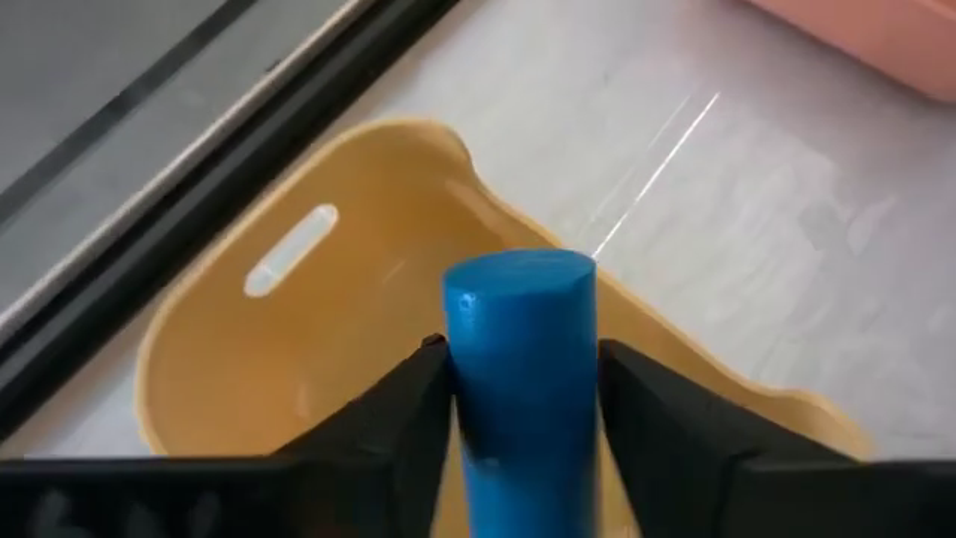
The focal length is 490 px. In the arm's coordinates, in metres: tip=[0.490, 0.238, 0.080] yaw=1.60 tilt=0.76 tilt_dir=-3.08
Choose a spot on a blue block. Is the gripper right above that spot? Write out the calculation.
Blue block: at (522, 372)
Where the gripper would land: (526, 357)
Offset right in the image ≈ -0.002 m
Offset up in the image ≈ -0.008 m
Image right, in the arm's axes = (cos(yaw), sin(yaw)) = (cos(1.60), sin(1.60)) = (-0.029, 1.000)
Image up, in the arm's axes = (-sin(yaw), cos(yaw)) = (-1.000, -0.029)
Move = offset right × image right + offset up × image up = -0.002 × (-0.029, 1.000) + (-0.008) × (-1.000, -0.029) = (0.008, -0.002) m
Target = tip + move = (0.490, 0.238) + (0.008, -0.002) = (0.498, 0.236) m
Length of the move = √(0.008² + (-0.002)²) = 0.008 m
Lined up (within 0.02 m)? 0.008 < 0.02, so yes
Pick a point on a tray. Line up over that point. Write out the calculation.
Tray: at (239, 359)
Where the gripper would land: (526, 357)
Offset right in the image ≈ -0.075 m
Offset up in the image ≈ 0.004 m
Image right, in the arm's axes = (cos(yaw), sin(yaw)) = (cos(1.60), sin(1.60)) = (-0.029, 1.000)
Image up, in the arm's axes = (-sin(yaw), cos(yaw)) = (-1.000, -0.029)
Move = offset right × image right + offset up × image up = -0.075 × (-0.029, 1.000) + 0.004 × (-1.000, -0.029) = (-0.002, -0.075) m
Target = tip + move = (0.490, 0.238) + (-0.002, -0.075) = (0.488, 0.163) m
Length of the move = √((-0.002)² + (-0.075)²) = 0.075 m
Lined up before the move (within 0.02 m)? 0.075 ≥ 0.02, so no
